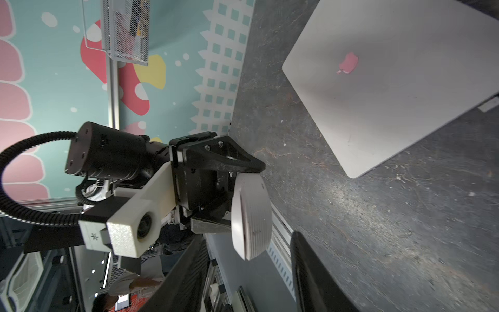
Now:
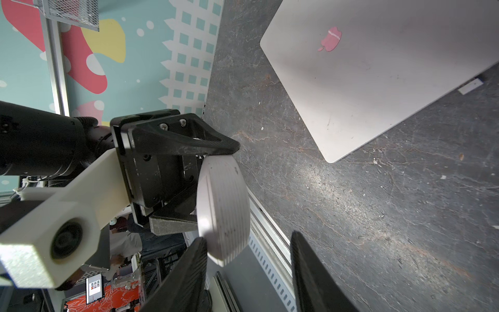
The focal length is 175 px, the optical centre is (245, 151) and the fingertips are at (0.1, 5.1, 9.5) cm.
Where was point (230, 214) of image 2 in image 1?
[257, 218]
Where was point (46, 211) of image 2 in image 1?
[133, 205]
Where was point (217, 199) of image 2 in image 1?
[248, 206]
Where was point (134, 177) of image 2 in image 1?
[183, 185]
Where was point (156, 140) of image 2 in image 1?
[201, 158]
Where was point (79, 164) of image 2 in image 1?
[140, 172]
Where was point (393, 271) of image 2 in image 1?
[425, 293]
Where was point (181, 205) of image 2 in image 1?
[214, 211]
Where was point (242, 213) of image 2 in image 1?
[266, 219]
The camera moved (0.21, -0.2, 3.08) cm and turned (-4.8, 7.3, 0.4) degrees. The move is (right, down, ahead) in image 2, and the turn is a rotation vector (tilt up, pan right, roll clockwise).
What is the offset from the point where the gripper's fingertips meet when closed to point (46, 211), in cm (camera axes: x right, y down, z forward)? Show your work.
In image 1: (133, 205)
Lens distortion: small
Without the rotation = (133, 205) rotated by (4.8, -7.3, -0.4) degrees = (102, 195)
Parallax in x = 102 - 46 = 56 px
Pixels from centre = 102 - 245 = -143 px
Depth = (focal length * move right - pixels from centre * move ahead) / parallax = (175 * 0.21 - (-143) * 3.08) / 56 = (36.75 - (-440.44)) / 56 = 477.19 / 56 = 8.5 cm
Right of the camera = (x - centre x) * depth / focal length = (46 - 245) * 8.5 / 175 = -9.7 cm
Down from the camera = (y - centre y) * depth / focal length = (211 - 151) * 8.5 / 175 = 2.9 cm
Offset = (right, down, depth) - fingertips = (-9.7, 2.9, 8.5) - (0.1, 5.1, 9.5) = (-9.8, -2.2, -1.0) cm
Between the fingers? no
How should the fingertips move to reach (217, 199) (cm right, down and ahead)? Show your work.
In image 1: (248, 206)
Lens distortion: small, but non-square pixels can throw off triangulation
Depth ≈ 9.9 cm
Right of the camera ≈ -1.6 cm
Down from the camera ≈ 2.5 cm
Offset = (right, down, depth) - fingertips = (-1.6, 2.5, 9.9) - (0.1, 5.1, 9.5) = (-1.7, -2.6, 0.4) cm
Between the fingers? no
